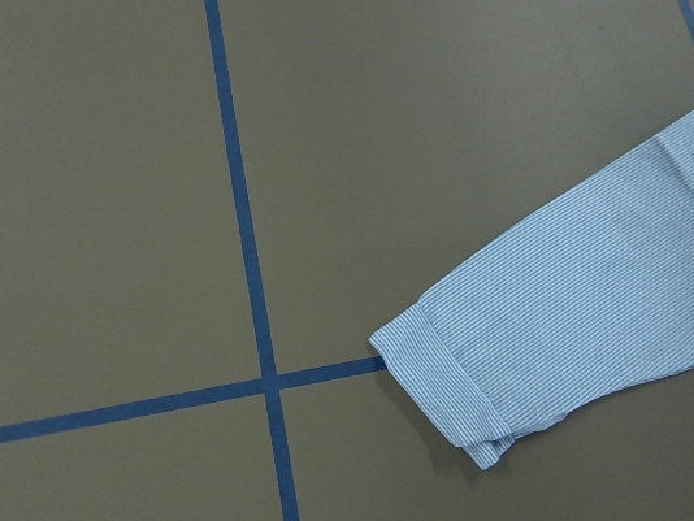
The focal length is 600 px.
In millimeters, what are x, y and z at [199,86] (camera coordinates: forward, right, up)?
(452, -109, 129)

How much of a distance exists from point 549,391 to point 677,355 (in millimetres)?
106

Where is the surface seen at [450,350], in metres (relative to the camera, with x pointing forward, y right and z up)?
(0.417, 0.072, -0.062)

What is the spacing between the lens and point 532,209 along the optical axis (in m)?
0.46

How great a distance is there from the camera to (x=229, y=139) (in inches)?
17.49

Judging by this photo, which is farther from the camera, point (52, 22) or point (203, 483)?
point (52, 22)

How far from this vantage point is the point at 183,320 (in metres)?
0.41

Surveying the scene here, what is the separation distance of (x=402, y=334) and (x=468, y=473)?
0.10m

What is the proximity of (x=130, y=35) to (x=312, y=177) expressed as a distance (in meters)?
0.17

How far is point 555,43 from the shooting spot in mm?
493

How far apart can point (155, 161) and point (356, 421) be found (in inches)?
9.05

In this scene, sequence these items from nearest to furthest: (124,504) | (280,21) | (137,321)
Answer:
(124,504) < (137,321) < (280,21)

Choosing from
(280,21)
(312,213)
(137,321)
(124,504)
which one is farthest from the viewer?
(280,21)

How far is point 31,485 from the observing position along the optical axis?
37.5 centimetres

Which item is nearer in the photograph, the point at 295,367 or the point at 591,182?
the point at 295,367

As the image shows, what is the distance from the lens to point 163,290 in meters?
0.41

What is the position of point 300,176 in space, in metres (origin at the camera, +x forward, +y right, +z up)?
(0.442, -0.034, 0.062)

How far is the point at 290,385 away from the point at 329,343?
38 millimetres

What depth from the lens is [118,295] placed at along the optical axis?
1.339ft

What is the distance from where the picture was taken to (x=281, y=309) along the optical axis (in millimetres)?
417

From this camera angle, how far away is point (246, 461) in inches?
15.34

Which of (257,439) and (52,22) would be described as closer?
(257,439)

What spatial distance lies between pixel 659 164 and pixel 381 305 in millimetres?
253
